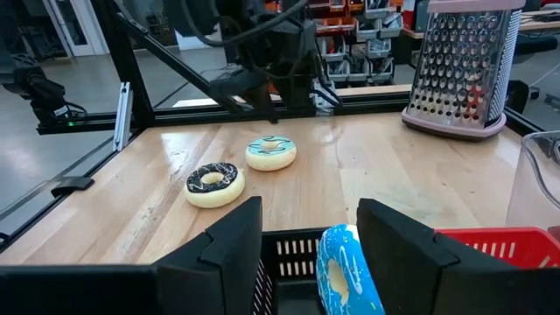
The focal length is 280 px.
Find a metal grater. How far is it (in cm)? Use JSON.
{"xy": [461, 79], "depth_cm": 43.1}
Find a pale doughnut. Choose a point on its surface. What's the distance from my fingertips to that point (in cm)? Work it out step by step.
Where the fingertips would meet: pixel (308, 207), depth ≈ 10.9 cm
Pale doughnut: pixel (214, 185), depth ≈ 37.7 cm
Ahead = object depth - fingertip depth = 37.7 - 10.9 = 26.8 cm
Right of the fingertips ≈ -9.9 cm
Down from the fingertips ≈ 1.6 cm
Total distance = √(ahead² + right² + down²) = √(26.8² + (-9.9)² + 1.6²) = 28.6 cm
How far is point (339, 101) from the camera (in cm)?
61.0
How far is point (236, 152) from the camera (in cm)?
50.9
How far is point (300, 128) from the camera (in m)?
0.57
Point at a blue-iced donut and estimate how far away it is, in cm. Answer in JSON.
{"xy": [348, 294], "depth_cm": 19.4}
